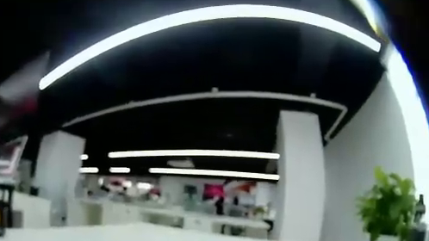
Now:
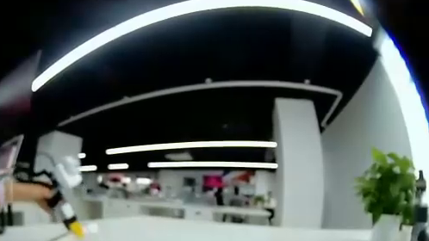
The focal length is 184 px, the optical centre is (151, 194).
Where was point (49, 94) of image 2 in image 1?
[56, 93]
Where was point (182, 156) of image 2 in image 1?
[183, 163]
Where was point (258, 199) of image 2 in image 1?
[258, 210]
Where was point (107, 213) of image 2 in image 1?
[106, 217]
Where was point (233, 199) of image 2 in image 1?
[232, 209]
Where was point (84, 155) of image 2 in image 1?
[87, 156]
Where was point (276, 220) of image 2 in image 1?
[275, 233]
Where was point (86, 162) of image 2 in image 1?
[88, 163]
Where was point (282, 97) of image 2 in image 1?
[288, 109]
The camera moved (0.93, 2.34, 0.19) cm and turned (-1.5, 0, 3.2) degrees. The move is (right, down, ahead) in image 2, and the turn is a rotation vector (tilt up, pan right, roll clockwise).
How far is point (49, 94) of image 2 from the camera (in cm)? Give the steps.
In image 1: (56, 93)
Lens distortion: too large to triangulate
Depth by eye ≈ 300.8 cm
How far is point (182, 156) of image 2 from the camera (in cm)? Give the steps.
In image 1: (183, 163)
Lens distortion: small
Without the rotation = (183, 163) rotated by (1.5, 0, -3.2) degrees = (181, 156)
Parallax in x = 181 - 182 = -1 px, too small to triangulate
Depth by eye ≈ 526.9 cm
